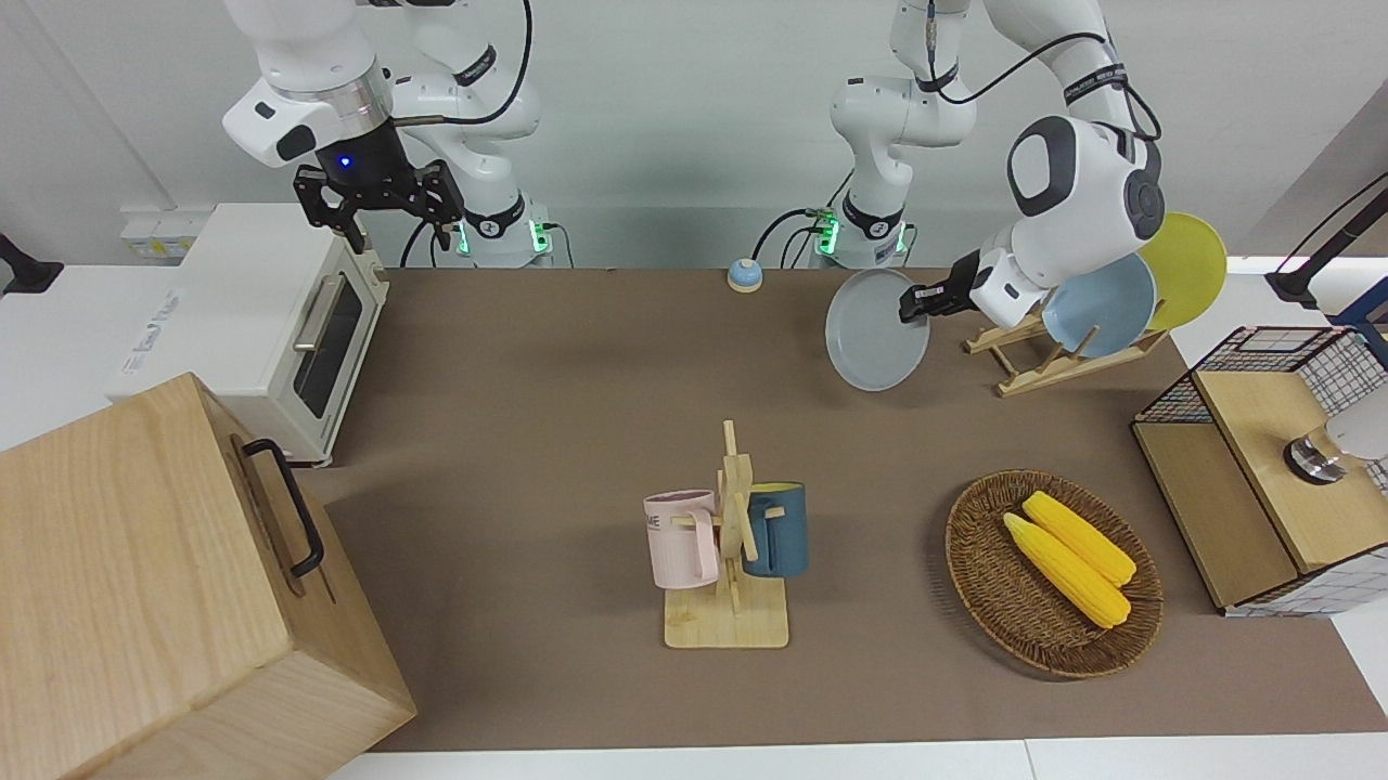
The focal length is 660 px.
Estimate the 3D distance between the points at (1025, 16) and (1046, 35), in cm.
3.7
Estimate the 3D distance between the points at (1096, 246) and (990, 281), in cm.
11.1
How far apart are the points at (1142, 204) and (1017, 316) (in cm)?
16.7
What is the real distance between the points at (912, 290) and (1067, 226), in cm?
21.1
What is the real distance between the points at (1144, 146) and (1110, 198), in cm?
14.6
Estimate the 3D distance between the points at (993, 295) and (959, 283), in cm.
8.2
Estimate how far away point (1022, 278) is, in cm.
77.4
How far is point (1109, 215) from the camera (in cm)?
67.3
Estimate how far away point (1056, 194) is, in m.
0.713
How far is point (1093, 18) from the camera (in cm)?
77.0
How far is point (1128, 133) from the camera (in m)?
0.759
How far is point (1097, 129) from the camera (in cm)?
72.6
